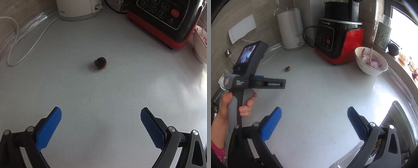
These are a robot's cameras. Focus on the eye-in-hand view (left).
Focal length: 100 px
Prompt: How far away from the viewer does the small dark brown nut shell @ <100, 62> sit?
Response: 17.3 centimetres.

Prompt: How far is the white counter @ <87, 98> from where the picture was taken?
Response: 16.5 centimetres, roughly.

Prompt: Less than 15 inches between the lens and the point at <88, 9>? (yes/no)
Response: Yes.

